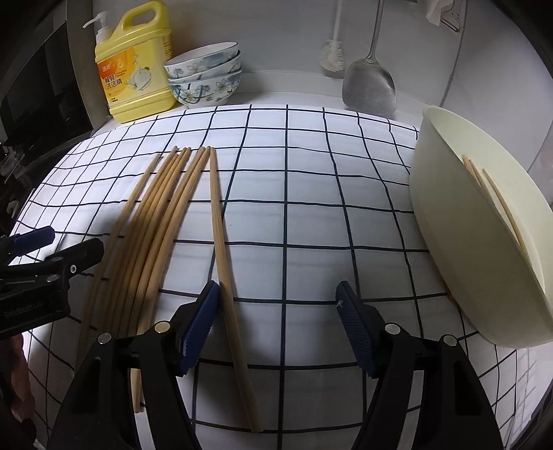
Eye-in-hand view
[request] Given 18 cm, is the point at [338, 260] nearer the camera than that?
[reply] Yes.
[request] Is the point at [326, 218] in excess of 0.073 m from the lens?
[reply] Yes.
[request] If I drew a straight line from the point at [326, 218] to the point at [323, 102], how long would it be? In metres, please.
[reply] Around 0.266 m.
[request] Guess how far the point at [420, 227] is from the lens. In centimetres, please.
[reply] It's 14.6 cm away.
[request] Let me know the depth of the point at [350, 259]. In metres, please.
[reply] It's about 0.139 m away.
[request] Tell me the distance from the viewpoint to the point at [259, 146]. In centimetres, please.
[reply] About 20.9 cm from the camera.
